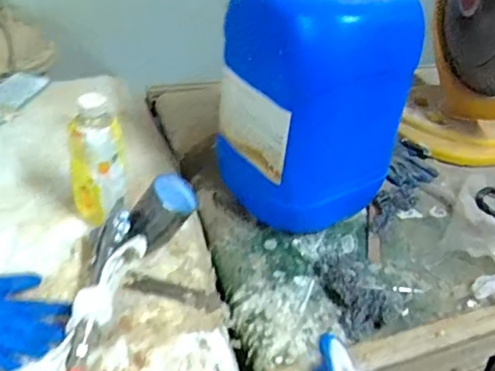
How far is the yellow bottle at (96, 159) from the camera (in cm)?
82.3
